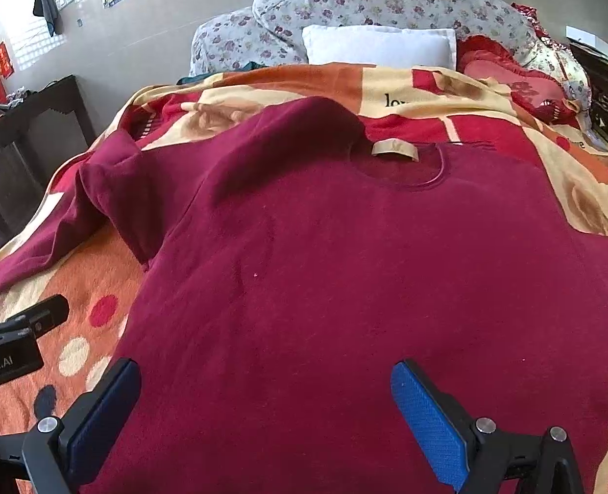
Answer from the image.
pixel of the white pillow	column 376, row 47
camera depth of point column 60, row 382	0.16 m.
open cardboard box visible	N.
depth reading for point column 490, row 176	0.24 m.
